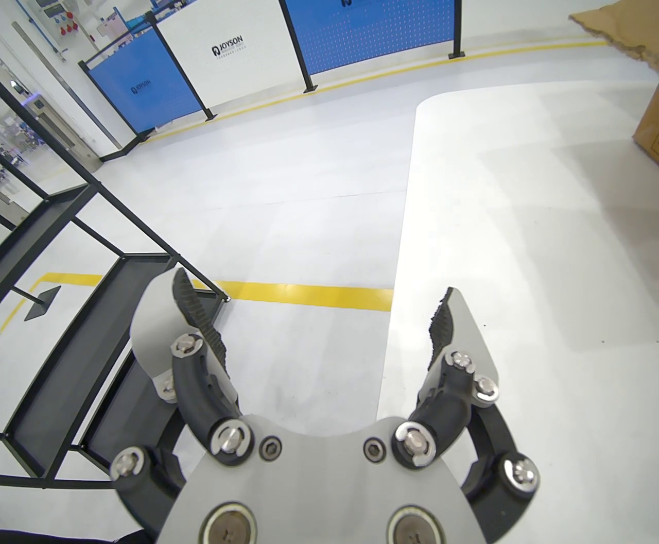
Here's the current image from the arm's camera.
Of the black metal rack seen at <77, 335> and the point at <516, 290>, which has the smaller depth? the point at <516, 290>
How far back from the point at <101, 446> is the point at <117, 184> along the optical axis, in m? roughly 1.81m
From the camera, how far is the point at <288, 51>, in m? roughly 2.33m
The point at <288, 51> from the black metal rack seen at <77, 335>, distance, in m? roughly 2.92m
